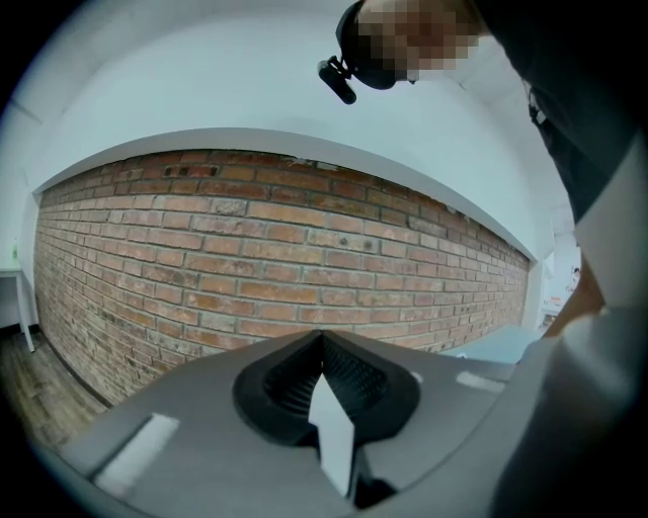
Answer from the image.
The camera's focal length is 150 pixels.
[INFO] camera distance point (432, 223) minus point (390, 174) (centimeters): 13.0
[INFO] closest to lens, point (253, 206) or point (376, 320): point (253, 206)
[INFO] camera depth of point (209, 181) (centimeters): 38.3
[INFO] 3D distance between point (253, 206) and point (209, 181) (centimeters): 17.9
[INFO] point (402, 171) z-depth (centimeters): 38.9
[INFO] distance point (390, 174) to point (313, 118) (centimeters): 27.4
